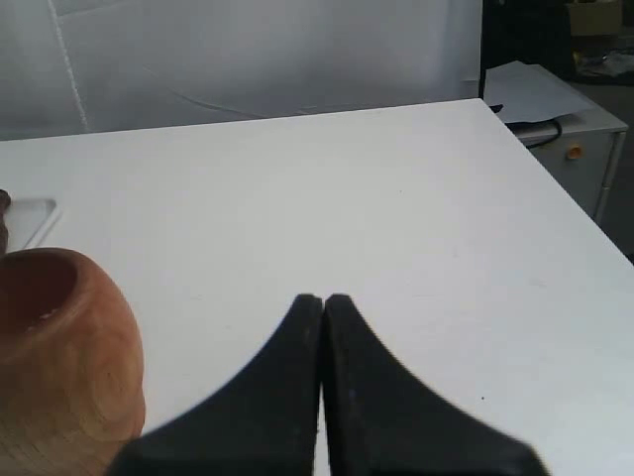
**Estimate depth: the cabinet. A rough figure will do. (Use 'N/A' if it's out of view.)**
33 inches

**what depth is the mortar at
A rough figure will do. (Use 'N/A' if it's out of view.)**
9 inches

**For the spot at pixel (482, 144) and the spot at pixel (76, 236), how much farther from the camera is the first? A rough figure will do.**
4 inches

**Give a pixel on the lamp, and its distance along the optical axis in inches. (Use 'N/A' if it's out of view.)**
N/A

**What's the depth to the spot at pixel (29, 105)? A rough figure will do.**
30 inches

